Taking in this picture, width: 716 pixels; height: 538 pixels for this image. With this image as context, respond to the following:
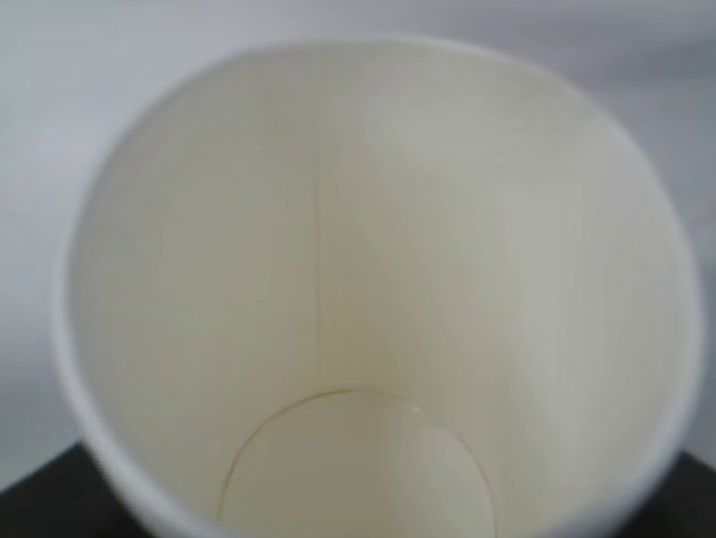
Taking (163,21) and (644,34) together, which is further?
(163,21)

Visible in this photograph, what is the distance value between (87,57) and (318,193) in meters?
0.30

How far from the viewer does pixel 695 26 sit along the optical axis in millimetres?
304

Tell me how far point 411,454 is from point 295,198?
0.07 m

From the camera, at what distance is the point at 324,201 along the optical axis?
10.7 centimetres

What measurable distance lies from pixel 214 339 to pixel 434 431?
0.198 feet

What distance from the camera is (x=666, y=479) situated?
2.84 inches

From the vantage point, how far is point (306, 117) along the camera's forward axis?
0.09 m

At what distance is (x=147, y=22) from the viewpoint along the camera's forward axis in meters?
0.36

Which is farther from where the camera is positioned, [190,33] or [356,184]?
[190,33]

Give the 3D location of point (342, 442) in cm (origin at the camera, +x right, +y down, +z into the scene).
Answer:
(-0.3, 3.9, 14.8)

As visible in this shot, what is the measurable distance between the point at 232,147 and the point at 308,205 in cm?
1.9

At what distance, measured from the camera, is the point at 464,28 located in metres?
0.33

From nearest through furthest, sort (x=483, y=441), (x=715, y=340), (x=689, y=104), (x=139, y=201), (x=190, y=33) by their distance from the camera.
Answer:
(x=139, y=201)
(x=483, y=441)
(x=715, y=340)
(x=689, y=104)
(x=190, y=33)

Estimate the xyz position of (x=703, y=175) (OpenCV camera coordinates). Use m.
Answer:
(0.136, -0.037, 0.252)

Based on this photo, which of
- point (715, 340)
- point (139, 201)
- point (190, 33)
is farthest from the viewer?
point (190, 33)

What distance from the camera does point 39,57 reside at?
13.95 inches

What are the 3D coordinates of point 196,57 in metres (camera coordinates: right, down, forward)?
(-0.085, -0.112, 0.338)

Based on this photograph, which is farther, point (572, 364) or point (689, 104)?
point (689, 104)

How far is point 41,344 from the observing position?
0.24m

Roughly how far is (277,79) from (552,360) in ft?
0.19

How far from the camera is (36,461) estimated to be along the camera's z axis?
215 millimetres

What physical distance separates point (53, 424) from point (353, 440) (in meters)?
0.13
